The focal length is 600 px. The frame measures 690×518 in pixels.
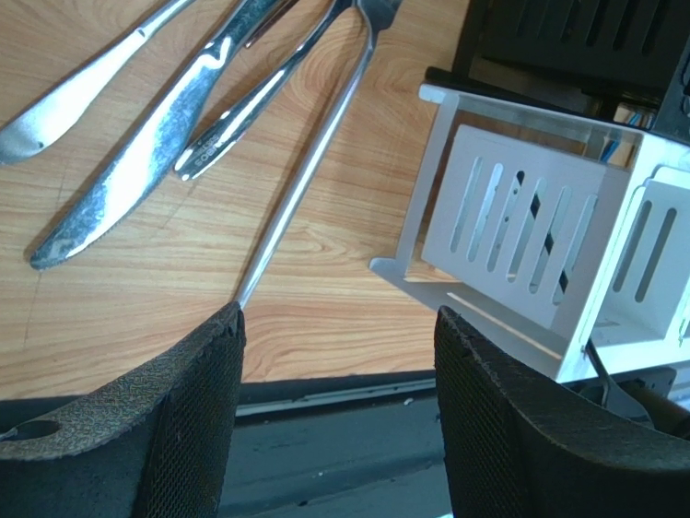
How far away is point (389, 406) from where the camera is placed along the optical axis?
406mm

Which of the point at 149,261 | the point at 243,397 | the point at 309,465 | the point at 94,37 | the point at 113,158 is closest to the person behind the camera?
the point at 94,37

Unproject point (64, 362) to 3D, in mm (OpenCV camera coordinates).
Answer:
(-124, 46, 264)

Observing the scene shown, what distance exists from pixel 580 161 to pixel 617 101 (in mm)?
30

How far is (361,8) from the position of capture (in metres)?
0.273

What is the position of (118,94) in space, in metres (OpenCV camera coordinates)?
(-0.090, -0.065, 0.234)

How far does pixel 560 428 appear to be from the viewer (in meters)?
0.077

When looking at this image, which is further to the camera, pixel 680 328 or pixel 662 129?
pixel 680 328

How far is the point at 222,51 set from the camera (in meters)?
0.247

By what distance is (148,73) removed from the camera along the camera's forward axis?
23.7 cm

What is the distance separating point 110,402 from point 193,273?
0.202 m

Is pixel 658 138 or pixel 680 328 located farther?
pixel 680 328

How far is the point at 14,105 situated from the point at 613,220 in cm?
23.0

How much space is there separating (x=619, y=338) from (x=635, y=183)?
0.084 meters

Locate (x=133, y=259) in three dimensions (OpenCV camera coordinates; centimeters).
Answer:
(-9.4, 0.0, 26.4)

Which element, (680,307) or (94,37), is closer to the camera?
(94,37)

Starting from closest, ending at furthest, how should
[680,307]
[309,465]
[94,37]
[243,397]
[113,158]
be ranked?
[94,37]
[113,158]
[680,307]
[243,397]
[309,465]

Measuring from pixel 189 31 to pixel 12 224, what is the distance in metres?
0.103

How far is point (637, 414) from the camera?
0.567 m

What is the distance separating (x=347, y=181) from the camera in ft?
1.034

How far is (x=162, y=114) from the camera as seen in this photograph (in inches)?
9.59

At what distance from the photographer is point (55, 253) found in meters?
0.240

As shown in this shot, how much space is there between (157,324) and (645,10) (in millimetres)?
252
